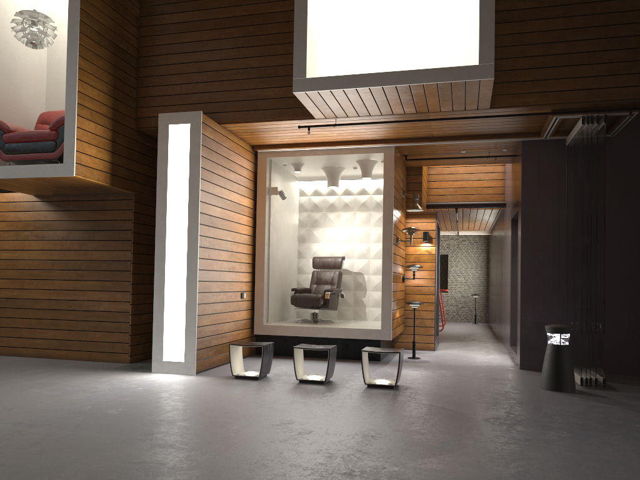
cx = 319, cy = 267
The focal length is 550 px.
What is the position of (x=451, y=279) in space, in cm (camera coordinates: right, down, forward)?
(398, 34, 1673)

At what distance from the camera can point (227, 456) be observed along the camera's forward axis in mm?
3462

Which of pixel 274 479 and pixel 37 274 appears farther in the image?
pixel 37 274

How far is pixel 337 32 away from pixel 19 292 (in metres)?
5.53

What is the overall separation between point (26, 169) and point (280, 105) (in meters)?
3.01

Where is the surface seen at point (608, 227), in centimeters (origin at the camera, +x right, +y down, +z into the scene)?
(370, -52, 709)

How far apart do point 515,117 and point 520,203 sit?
136cm

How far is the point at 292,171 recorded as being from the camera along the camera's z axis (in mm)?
9125

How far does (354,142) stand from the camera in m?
7.65

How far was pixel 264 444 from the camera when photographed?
3.73 m

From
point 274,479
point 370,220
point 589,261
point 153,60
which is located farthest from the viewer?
point 370,220

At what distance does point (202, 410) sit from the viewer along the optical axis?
15.3 ft

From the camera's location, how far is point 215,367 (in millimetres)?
6977

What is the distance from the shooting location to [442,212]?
10934mm

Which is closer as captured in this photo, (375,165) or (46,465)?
(46,465)

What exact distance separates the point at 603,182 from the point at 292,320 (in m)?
4.94

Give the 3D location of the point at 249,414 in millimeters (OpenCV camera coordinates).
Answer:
(-587, 1211, 4579)

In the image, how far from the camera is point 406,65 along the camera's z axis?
718cm

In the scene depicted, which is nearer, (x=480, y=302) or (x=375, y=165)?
(x=375, y=165)

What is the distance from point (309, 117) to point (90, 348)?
414cm

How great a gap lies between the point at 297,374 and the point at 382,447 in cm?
242

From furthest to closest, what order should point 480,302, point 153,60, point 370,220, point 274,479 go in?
point 480,302 > point 370,220 > point 153,60 > point 274,479

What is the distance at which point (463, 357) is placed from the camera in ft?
27.5
